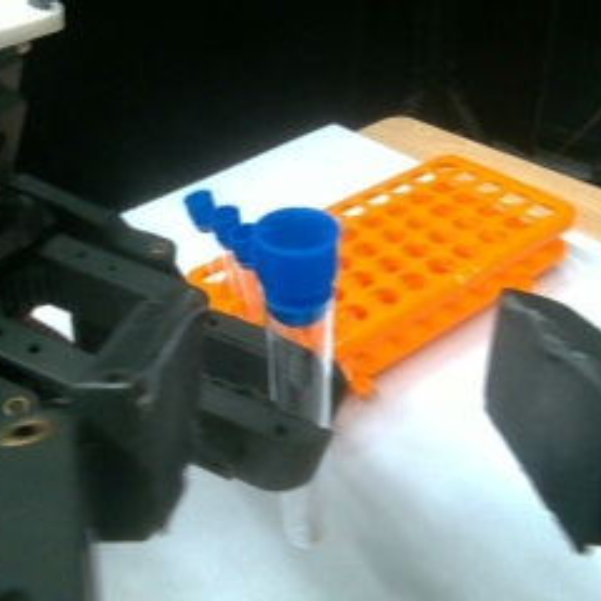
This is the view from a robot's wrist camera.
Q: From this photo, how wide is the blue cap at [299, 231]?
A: 1.5 cm
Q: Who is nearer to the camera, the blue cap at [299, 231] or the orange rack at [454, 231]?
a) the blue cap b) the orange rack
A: a
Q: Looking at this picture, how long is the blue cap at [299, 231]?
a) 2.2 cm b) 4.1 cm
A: a
